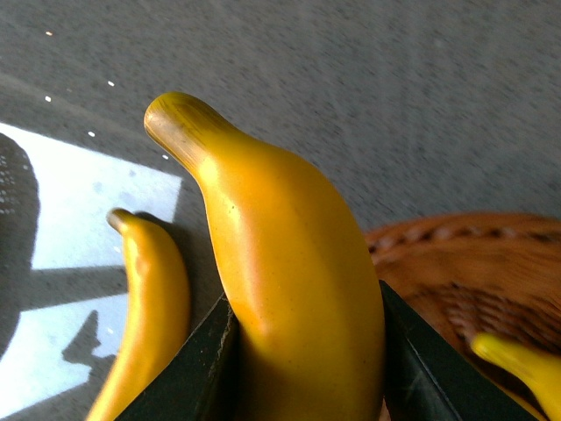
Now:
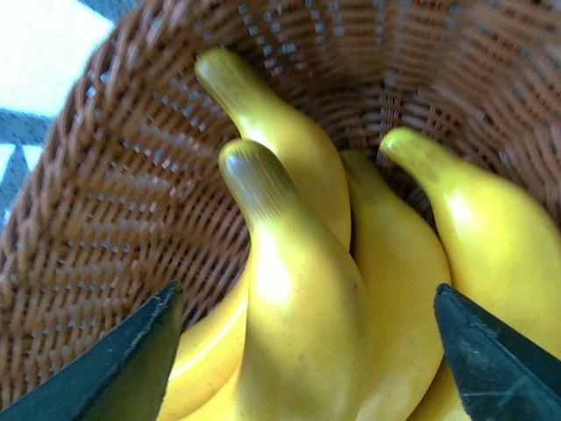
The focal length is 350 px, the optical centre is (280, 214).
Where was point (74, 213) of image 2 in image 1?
out of view
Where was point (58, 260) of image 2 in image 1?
out of view
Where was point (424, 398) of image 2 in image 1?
out of view
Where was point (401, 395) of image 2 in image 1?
out of view
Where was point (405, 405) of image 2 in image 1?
out of view
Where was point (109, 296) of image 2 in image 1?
out of view
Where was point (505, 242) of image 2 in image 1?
out of view
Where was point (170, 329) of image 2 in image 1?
on the gripper
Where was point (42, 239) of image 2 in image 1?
out of view
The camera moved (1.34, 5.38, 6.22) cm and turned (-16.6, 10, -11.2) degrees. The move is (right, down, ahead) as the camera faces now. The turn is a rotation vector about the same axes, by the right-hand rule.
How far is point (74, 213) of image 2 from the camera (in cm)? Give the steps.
Same point in image 1: out of view, so can't triangulate
Depth by eye ≈ 13.9 cm
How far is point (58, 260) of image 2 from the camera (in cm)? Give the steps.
Same point in image 1: out of view, so can't triangulate
Depth by eye ≈ 14.7 cm
